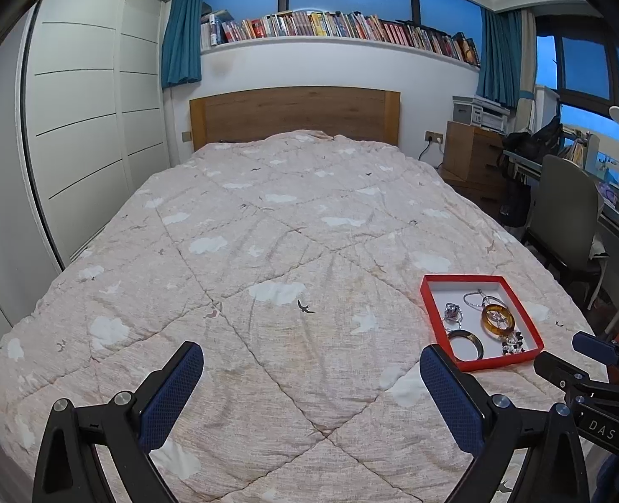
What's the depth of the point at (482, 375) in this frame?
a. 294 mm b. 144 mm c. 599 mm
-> a
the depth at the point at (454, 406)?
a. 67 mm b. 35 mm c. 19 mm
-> a
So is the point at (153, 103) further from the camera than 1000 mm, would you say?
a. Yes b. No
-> a
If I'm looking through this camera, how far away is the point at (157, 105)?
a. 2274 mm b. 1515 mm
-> b
